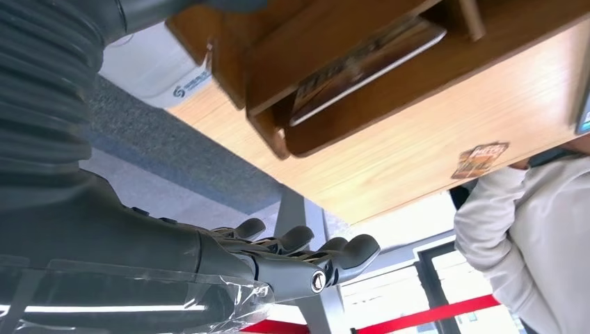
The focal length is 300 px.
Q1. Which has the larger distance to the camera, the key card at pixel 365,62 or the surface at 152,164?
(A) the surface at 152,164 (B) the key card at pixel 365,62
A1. (A) the surface at 152,164

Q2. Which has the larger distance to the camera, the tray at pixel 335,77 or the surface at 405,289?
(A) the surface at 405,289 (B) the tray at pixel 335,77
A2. (A) the surface at 405,289

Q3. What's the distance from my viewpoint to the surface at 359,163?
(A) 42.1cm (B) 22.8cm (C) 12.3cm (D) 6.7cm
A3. (A) 42.1cm

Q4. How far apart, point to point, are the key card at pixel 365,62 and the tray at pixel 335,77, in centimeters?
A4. 1.3cm

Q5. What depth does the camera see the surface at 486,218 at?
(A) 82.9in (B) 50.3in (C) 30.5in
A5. (C) 30.5in

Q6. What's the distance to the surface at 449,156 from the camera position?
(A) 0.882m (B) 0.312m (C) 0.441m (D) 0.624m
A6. (C) 0.441m

